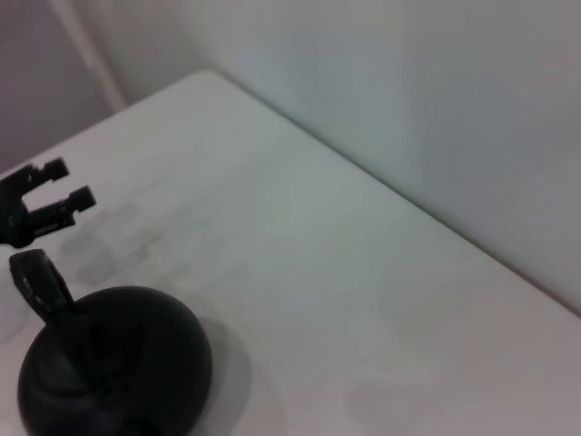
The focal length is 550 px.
**Question:** Is point (263, 209) at a shallower depth than point (523, 118)?
(A) Yes
(B) No
**Answer:** B

**Question:** Determine whether point (176, 197) or point (224, 391) is closer to the camera.
(A) point (224, 391)
(B) point (176, 197)
**Answer:** A

**Question:** how far away is point (130, 390) from point (523, 118)
(A) 30.5 cm
(B) 65.4 cm
**Answer:** A

**Question:** Find the distance between point (130, 390) and the camera.
(A) 24.2 cm
(B) 35.1 cm
**Answer:** B

